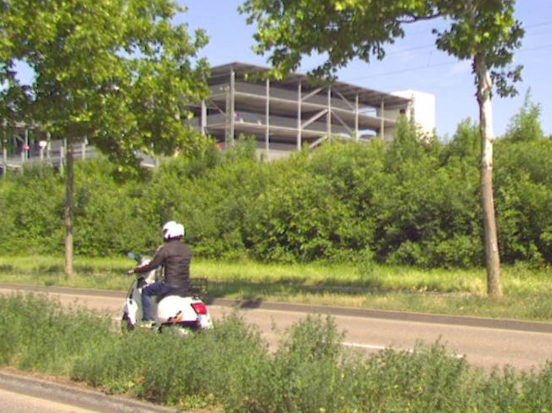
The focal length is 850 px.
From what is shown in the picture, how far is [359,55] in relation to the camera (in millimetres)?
19276

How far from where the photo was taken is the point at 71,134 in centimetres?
2676

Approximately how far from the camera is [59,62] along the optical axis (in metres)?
26.0

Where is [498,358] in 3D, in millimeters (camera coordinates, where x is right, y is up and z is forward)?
(2734, -1818, 10182)

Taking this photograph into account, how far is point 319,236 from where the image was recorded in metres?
34.3

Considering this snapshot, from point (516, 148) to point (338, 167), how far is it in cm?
903

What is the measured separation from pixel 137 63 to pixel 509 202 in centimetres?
1260

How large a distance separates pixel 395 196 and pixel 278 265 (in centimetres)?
548

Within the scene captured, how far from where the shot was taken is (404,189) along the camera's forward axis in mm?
33649

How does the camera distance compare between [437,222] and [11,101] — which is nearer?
[11,101]

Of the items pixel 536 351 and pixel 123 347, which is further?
pixel 536 351

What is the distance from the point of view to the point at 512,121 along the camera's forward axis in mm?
34730

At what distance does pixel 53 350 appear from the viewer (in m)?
8.48

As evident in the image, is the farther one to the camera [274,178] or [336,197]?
[274,178]

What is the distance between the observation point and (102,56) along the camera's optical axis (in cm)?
2541

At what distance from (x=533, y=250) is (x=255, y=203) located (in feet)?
51.6

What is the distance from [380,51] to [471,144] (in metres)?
19.0

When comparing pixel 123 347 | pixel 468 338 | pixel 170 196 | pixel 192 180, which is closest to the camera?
pixel 123 347

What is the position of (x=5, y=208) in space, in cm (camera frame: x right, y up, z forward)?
(-1860, -17, 6003)

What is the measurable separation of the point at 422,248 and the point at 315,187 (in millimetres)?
6817

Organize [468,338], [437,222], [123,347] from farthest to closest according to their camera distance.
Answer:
[437,222], [468,338], [123,347]

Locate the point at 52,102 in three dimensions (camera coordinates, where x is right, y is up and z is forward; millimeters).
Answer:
(-7539, 3426, 29395)

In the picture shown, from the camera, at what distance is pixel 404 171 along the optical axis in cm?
3357
